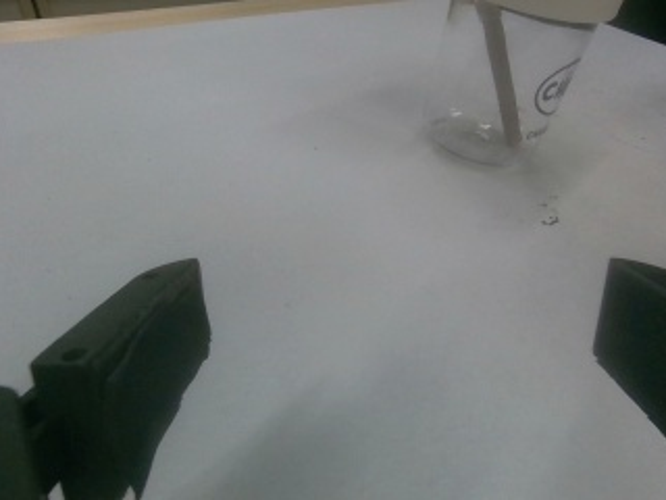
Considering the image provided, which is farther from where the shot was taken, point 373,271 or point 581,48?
point 581,48

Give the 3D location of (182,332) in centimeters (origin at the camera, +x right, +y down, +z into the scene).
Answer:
(-2.7, 1.5, 8.2)

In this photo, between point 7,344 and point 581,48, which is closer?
point 7,344

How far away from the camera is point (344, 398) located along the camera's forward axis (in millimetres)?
146

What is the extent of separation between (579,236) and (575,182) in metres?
0.053

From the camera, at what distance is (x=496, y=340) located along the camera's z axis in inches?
6.68

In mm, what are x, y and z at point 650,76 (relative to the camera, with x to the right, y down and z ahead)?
(303, -166, 412)

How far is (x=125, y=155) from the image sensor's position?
8.87 inches

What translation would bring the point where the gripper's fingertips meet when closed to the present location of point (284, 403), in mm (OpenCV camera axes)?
(-31, 41, 30)

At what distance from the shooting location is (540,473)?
0.135 metres

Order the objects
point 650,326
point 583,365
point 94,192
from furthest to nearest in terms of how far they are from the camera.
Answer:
point 94,192 > point 583,365 > point 650,326

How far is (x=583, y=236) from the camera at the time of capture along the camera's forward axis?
0.728ft

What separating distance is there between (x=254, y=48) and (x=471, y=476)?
0.313 meters

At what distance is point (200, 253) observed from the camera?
0.185 metres

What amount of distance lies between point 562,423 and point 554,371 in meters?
0.021

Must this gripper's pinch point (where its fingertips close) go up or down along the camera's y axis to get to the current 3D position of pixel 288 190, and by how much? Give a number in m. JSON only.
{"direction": "up", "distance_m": 0.036}

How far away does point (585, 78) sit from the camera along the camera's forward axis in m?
0.384

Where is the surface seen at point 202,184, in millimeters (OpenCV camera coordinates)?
(-61, -31, 216)

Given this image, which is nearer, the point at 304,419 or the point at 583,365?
the point at 304,419

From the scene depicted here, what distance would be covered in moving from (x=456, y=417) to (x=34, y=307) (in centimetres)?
14.7

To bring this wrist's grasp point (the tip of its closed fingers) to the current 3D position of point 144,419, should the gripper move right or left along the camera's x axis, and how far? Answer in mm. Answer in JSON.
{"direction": "left", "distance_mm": 44}

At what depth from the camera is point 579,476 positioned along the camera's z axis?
13.5 centimetres

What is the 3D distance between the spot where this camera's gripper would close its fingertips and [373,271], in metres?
0.075

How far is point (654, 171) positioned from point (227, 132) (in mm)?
267

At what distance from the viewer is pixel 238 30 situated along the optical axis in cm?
35.9

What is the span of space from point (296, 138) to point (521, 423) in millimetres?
182

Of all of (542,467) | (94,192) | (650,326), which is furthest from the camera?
(94,192)
